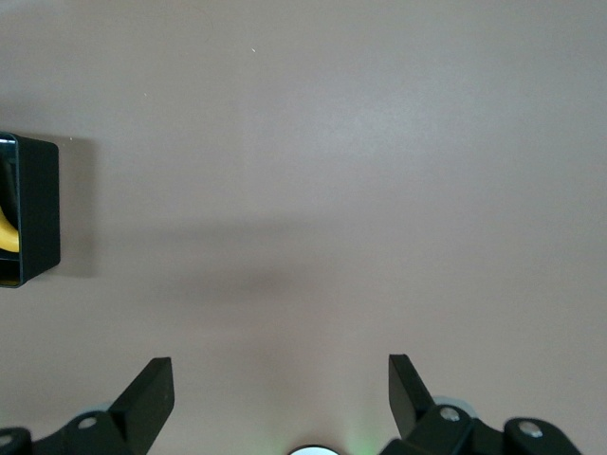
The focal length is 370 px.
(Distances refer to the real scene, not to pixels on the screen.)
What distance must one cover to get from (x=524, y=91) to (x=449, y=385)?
53.4 cm

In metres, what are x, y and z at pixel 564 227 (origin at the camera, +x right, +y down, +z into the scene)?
(0.445, -0.003, 0.625)

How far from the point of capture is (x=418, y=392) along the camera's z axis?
0.385 feet

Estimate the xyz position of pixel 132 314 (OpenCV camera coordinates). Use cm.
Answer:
(-32.7, 16.1, 68.8)

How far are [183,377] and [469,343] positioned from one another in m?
0.544

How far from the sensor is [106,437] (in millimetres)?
97

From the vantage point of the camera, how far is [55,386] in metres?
0.721

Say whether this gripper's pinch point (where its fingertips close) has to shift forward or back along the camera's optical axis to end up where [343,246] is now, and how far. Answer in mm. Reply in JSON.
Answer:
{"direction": "forward", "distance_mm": 485}

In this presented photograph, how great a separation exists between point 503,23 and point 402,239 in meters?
0.378

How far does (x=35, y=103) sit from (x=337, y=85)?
1.702 feet

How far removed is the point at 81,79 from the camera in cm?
61.7

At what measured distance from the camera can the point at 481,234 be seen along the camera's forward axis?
63.4 centimetres

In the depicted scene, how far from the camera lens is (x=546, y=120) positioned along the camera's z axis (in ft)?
1.957

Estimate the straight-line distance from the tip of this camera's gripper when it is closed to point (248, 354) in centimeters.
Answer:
56.5

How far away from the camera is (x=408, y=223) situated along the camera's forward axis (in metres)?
0.636

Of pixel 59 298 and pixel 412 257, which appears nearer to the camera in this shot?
pixel 412 257

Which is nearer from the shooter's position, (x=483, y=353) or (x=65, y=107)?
(x=65, y=107)

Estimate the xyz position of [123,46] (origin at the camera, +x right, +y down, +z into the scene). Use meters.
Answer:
(-0.303, -0.303, 0.605)

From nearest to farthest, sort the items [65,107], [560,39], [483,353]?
[560,39]
[65,107]
[483,353]

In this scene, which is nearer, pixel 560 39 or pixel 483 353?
pixel 560 39

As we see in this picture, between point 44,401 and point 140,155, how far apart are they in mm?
537

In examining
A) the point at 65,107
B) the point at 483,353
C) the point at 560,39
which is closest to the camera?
the point at 560,39

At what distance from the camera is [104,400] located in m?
0.723

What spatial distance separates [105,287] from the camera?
0.681 m

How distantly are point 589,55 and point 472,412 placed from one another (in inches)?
25.54

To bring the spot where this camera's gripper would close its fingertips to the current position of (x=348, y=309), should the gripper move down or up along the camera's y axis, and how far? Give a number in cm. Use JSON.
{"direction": "down", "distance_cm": 8.7}

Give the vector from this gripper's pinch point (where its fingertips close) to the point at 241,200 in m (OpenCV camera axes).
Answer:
(-0.102, -0.110, 0.478)
